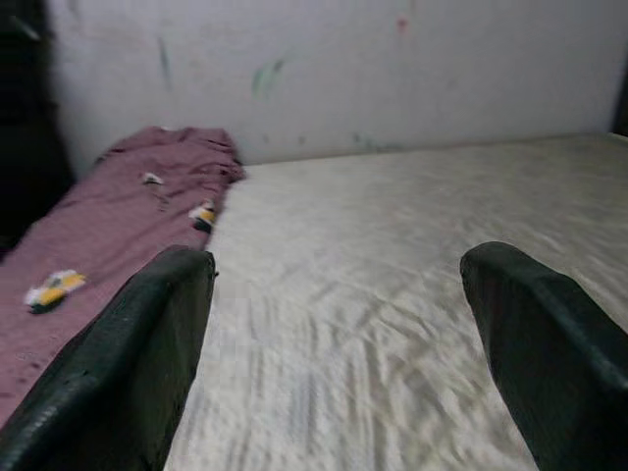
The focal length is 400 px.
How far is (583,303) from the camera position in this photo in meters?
0.069

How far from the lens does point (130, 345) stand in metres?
0.060

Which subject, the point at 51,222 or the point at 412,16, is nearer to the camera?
the point at 51,222

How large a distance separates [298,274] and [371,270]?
13.1 cm

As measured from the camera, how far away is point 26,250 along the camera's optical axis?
2.817 feet

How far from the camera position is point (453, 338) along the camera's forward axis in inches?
21.80

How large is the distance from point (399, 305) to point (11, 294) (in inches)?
27.28

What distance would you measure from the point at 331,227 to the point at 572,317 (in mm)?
809

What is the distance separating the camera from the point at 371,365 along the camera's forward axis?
522 millimetres

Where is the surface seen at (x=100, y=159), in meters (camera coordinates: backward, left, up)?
(-1.213, 0.659, 0.226)

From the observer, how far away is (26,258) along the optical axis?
831 mm

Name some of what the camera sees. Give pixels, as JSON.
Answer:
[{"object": "pale wall", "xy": [343, 69]}]

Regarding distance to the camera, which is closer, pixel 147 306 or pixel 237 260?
pixel 147 306

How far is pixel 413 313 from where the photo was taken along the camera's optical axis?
604 mm

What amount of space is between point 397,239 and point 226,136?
2.329 ft

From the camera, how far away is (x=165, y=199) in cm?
99.5

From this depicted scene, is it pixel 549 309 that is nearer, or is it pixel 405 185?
pixel 549 309

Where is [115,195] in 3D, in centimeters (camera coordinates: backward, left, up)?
(-101.1, 51.1, 9.5)
